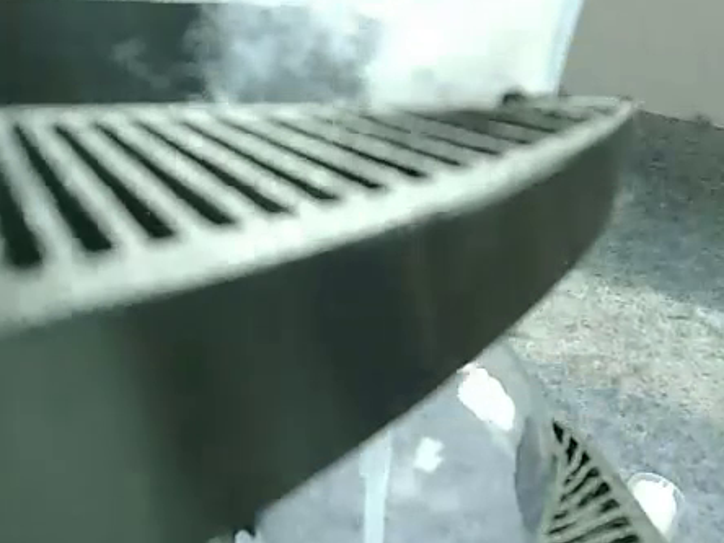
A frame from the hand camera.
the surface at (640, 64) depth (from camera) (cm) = 42.0
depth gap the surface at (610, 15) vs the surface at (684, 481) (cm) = 18.1
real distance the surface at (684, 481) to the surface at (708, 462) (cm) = 1.3
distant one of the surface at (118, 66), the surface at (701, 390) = surface at (701, 390)
